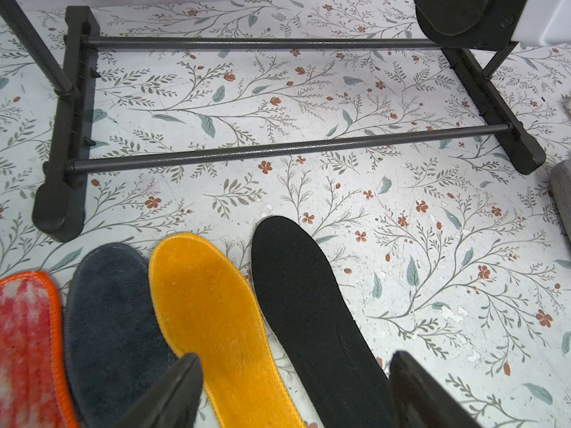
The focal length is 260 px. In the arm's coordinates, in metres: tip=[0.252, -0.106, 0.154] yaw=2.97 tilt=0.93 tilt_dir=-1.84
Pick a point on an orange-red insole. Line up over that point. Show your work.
Orange-red insole: at (15, 350)
Spot straight below the gripper: (281, 359)
Gap right in the picture ≈ -0.205 m
Gap up in the picture ≈ 0.008 m
Picture right, in the arm's axes = (cos(yaw), sin(yaw)) = (cos(2.97), sin(2.97)) = (-0.985, 0.171)
Picture up, in the arm's axes = (-sin(yaw), cos(yaw)) = (-0.171, -0.985)
Move = gap right × picture right + gap up × picture up = -0.205 × (-0.985, 0.171) + 0.008 × (-0.171, -0.985) = (0.201, -0.043) m
New position = tip + move = (0.252, -0.106) + (0.201, -0.043) = (0.453, -0.149) m
Length of the move = √(0.201² + (-0.043)²) = 0.206 m
Lined up already (within 0.02 m)? 0.206 ≥ 0.02, so no
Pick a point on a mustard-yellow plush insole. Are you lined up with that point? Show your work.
Mustard-yellow plush insole: at (211, 311)
Spot straight below the gripper: (281, 359)
Gap right in the picture ≈ -0.063 m
Gap up in the picture ≈ 0.037 m
Picture right, in the arm's axes = (cos(yaw), sin(yaw)) = (cos(2.97), sin(2.97)) = (-0.985, 0.171)
Picture up, in the arm's axes = (-sin(yaw), cos(yaw)) = (-0.171, -0.985)
Move = gap right × picture right + gap up × picture up = -0.063 × (-0.985, 0.171) + 0.037 × (-0.171, -0.985) = (0.056, -0.047) m
New position = tip + move = (0.252, -0.106) + (0.056, -0.047) = (0.308, -0.153) m
Length of the move = √(0.056² + (-0.047)²) = 0.073 m
Lined up (within 0.02 m)? 0.073 ≥ 0.02, so no
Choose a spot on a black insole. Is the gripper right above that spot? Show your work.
Black insole: at (302, 302)
Spot straight below the gripper: (281, 359)
Gap right in the picture ≈ 0.018 m
Gap up in the picture ≈ 0.045 m
Picture right, in the arm's axes = (cos(yaw), sin(yaw)) = (cos(2.97), sin(2.97)) = (-0.985, 0.171)
Picture up, in the arm's axes = (-sin(yaw), cos(yaw)) = (-0.171, -0.985)
Move = gap right × picture right + gap up × picture up = 0.018 × (-0.985, 0.171) + 0.045 × (-0.171, -0.985) = (-0.025, -0.041) m
New position = tip + move = (0.252, -0.106) + (-0.025, -0.041) = (0.227, -0.147) m
Length of the move = √((-0.025)² + (-0.041)²) = 0.048 m
Lined up (within 0.02 m)? 0.048 ≥ 0.02, so no
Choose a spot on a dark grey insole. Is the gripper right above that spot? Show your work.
Dark grey insole: at (112, 311)
Spot straight below the gripper: (281, 359)
Gap right in the picture ≈ -0.144 m
Gap up in the picture ≈ 0.036 m
Picture right, in the arm's axes = (cos(yaw), sin(yaw)) = (cos(2.97), sin(2.97)) = (-0.985, 0.171)
Picture up, in the arm's axes = (-sin(yaw), cos(yaw)) = (-0.171, -0.985)
Move = gap right × picture right + gap up × picture up = -0.144 × (-0.985, 0.171) + 0.036 × (-0.171, -0.985) = (0.136, -0.060) m
New position = tip + move = (0.252, -0.106) + (0.136, -0.060) = (0.388, -0.166) m
Length of the move = √(0.136² + (-0.060)²) = 0.149 m
Lined up (within 0.02 m)? 0.149 ≥ 0.02, so no
